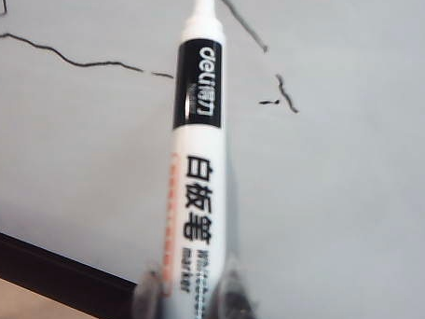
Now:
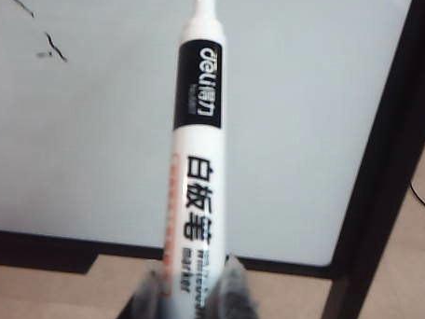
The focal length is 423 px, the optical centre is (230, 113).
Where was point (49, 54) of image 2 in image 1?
[277, 102]
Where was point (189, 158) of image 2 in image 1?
moved
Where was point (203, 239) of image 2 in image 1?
moved
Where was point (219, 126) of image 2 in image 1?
moved
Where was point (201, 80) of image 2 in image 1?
moved
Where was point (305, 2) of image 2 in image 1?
out of view
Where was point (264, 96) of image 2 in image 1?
out of view
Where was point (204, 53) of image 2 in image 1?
moved
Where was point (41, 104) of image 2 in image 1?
[254, 165]
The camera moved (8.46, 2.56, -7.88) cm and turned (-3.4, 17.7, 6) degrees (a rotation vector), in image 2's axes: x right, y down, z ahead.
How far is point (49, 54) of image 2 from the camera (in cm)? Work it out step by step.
Same point in image 1: (277, 102)
Lens distortion: small
Corrected for the turn = (277, 102) rotated by (3.4, -17.7, -6) degrees = (142, 78)
Parallax in x = 142 - 49 = 93 px
Pixels from centre = 142 - 230 = -88 px
Depth = (focal length * move right - pixels from centre * move ahead) / parallax = (423 * 8.46 - (-88) * (-7.88)) / 93 = (3578.58 - 693.44) / 93 = 2885.14 / 93 = 31.0 cm
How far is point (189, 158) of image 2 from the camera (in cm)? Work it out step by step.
Same point in image 1: it moved, so can't triangulate
Depth by eye: about 9.9 cm
